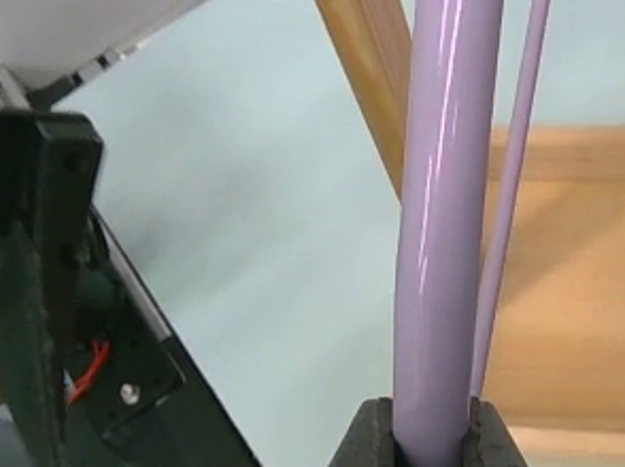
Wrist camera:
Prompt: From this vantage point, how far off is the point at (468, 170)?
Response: 11.0 cm

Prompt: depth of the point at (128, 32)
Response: 86.7 cm

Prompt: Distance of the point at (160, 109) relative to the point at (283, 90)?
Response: 11.6 cm

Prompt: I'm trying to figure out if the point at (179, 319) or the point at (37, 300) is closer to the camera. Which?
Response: the point at (37, 300)

